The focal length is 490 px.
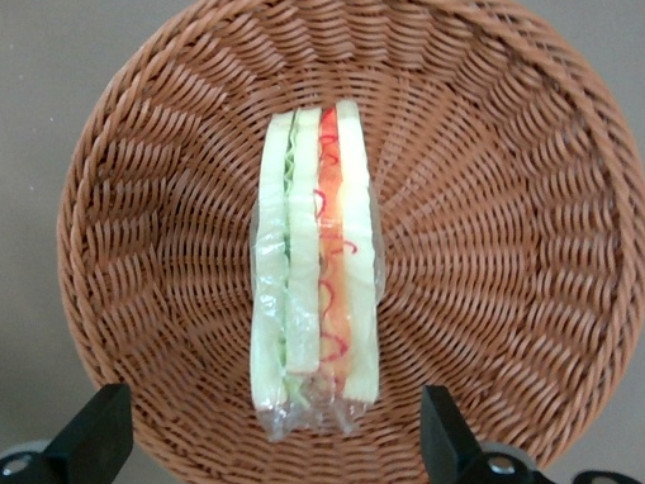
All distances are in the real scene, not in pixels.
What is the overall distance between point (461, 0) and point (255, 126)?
12.1 centimetres

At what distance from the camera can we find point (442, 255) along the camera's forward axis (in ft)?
0.912

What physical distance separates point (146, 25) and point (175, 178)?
0.088 metres

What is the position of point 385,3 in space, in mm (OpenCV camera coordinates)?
(29, -110, 225)

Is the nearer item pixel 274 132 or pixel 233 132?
pixel 274 132

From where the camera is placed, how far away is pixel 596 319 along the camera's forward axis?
249 mm

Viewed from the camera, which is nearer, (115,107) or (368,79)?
(115,107)

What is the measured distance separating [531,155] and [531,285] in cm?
7.5

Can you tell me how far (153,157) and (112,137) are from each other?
0.099ft

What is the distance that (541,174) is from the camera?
0.262 m

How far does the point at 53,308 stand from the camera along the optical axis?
310 mm

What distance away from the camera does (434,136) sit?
265mm

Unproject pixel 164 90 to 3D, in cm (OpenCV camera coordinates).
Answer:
(-7.8, -7.4, 23.9)

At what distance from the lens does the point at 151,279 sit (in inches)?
11.26

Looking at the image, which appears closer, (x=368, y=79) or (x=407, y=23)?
(x=407, y=23)

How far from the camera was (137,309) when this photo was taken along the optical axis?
27.8 centimetres

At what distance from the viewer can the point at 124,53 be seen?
0.280m

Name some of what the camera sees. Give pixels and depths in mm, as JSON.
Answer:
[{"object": "basket", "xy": [503, 179], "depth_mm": 271}]
